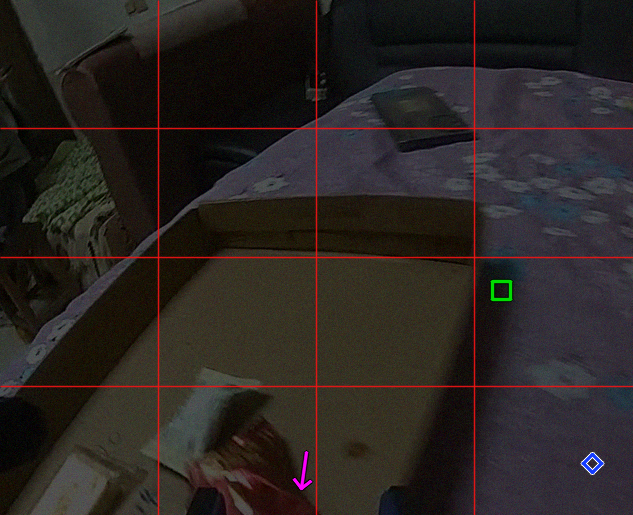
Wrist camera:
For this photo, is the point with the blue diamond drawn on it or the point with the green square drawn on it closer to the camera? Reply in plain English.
Comparing the point with the blue diamond drawn on it with the point with the green square drawn on it, the nearer to the camera is the point with the blue diamond drawn on it.
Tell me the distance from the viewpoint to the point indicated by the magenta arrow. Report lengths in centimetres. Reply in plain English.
From where the picture was taken, the point indicated by the magenta arrow is about 18.4 centimeters away.
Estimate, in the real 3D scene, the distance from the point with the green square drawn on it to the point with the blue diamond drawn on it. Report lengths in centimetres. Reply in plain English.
The real-world distance between the point with the green square drawn on it and the point with the blue diamond drawn on it is approximately 11.4 centimeters.
